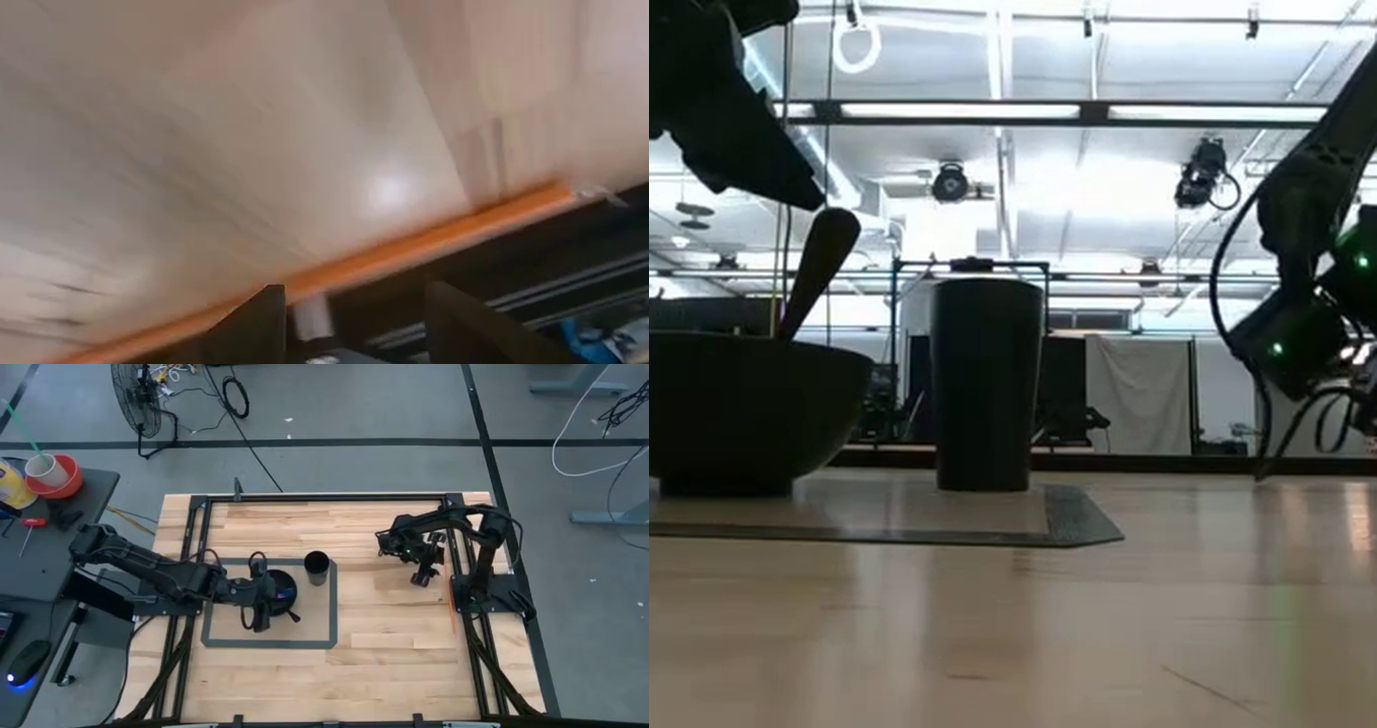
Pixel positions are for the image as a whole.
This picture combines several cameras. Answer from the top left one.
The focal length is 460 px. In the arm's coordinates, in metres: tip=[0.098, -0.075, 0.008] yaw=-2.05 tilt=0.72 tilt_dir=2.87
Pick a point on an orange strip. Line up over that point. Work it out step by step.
Orange strip: at (434, 243)
Going straight down, the gripper lands at: (339, 208)
Offset right in the image ≈ 0.030 m
Offset up in the image ≈ -0.024 m
Image right, in the arm's axes = (cos(yaw), sin(yaw)) = (cos(-2.05), sin(-2.05)) = (-0.461, -0.887)
Image up, in the arm's axes = (-sin(yaw), cos(yaw)) = (0.887, -0.461)
Move = offset right · image right + offset up · image up = 0.030 · (-0.461, -0.887) + (-0.024) · (0.887, -0.461) = (-0.035, -0.016) m
Goal = tip + move = (0.098, -0.075) + (-0.035, -0.016) = (0.063, -0.091) m
Length of the move = √((-0.035)² + (-0.016)²) = 0.038 m
Lined up before moving (within 0.02 m)? 0.038 ≥ 0.02, so no
